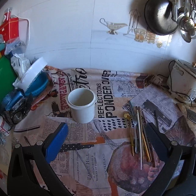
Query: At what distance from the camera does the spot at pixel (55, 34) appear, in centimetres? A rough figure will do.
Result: 34
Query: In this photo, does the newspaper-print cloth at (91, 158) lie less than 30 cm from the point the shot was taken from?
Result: yes
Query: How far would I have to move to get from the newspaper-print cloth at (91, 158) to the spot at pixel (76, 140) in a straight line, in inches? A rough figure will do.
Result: 3
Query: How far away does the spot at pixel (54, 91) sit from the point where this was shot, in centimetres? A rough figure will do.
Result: 42
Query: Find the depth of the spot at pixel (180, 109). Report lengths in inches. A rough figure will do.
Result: 14
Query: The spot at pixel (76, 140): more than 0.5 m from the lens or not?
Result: no
